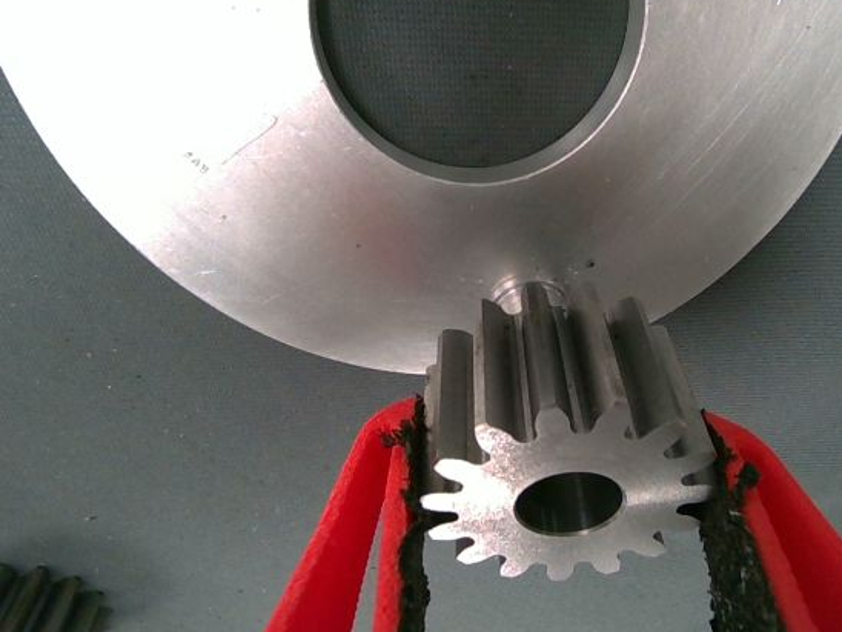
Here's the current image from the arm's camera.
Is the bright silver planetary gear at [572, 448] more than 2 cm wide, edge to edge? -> yes
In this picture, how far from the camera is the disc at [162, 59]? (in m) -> roughly 0.082 m
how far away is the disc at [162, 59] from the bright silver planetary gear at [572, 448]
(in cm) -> roughly 7.7 cm
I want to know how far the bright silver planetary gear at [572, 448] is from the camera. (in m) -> roughly 0.075 m
